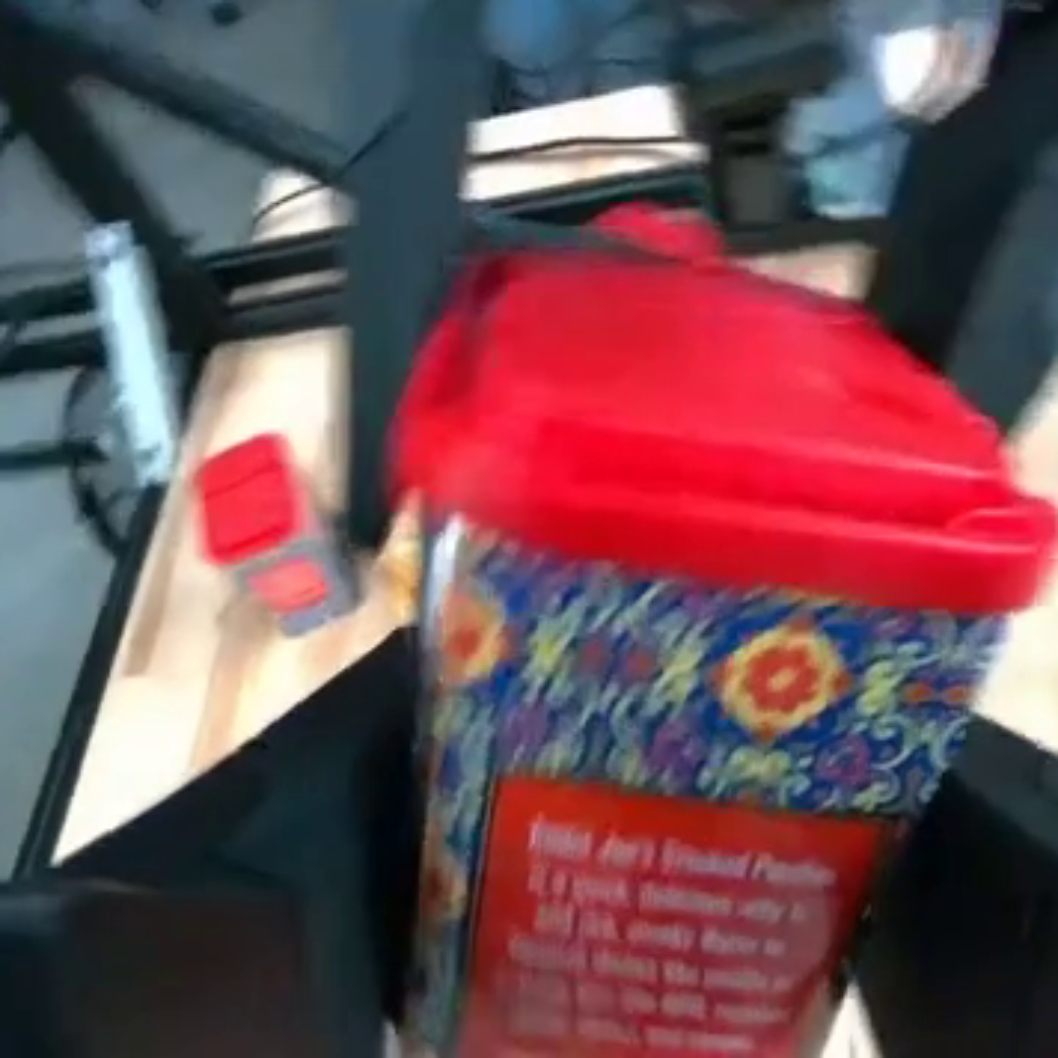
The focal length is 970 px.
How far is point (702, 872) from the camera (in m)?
0.070
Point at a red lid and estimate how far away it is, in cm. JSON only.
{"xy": [245, 479], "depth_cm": 45.2}
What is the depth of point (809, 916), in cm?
7.1
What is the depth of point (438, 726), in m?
0.069
